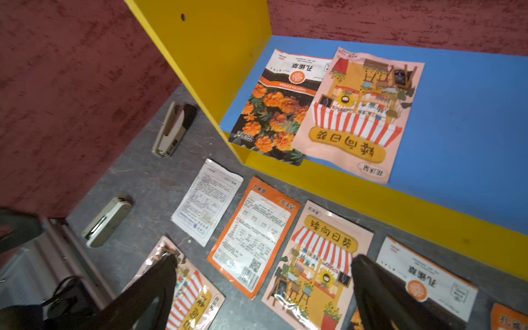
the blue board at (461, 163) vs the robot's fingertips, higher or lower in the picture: higher
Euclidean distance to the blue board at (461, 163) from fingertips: 23cm
